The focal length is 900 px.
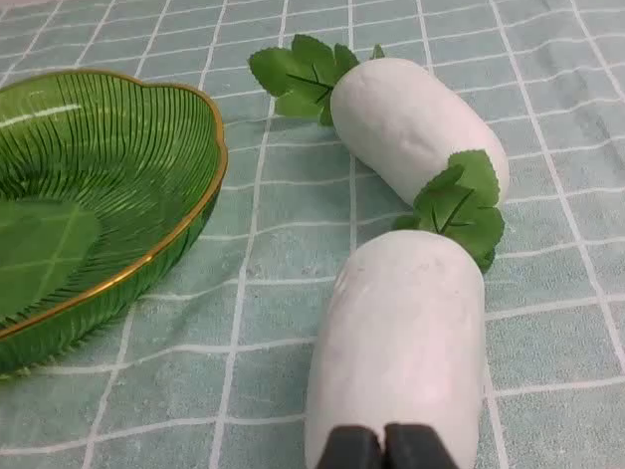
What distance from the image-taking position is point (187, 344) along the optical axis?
0.367m

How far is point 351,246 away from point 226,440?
0.120 m

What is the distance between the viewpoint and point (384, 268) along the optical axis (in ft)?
0.990

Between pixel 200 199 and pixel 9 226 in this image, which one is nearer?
pixel 200 199

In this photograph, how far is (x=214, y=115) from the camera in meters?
0.449

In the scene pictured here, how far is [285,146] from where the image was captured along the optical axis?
49.6 cm

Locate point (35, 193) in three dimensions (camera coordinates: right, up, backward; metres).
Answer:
(-0.149, 0.022, -0.497)

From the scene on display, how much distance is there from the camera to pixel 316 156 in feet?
1.577

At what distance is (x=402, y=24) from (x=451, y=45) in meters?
0.056

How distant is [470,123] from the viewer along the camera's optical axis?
39.5 cm

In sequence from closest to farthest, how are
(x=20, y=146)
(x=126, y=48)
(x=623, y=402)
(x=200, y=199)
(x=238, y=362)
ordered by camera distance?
(x=623, y=402) → (x=238, y=362) → (x=200, y=199) → (x=20, y=146) → (x=126, y=48)

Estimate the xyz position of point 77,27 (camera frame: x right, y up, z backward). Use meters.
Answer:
(-0.183, 0.161, -0.719)

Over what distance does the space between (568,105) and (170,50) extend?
0.296 m

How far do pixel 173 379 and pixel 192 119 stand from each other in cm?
16.8

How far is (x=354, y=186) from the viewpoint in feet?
1.471

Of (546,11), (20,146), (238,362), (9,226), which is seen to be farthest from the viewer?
(546,11)

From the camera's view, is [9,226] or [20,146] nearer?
[9,226]

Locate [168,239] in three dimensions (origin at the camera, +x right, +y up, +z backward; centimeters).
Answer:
(-5.7, -0.2, -36.4)

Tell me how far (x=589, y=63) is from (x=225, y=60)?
240mm

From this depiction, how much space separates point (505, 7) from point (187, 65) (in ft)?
0.712

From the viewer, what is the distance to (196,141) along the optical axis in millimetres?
460

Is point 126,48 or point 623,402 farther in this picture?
point 126,48

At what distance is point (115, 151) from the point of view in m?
0.503
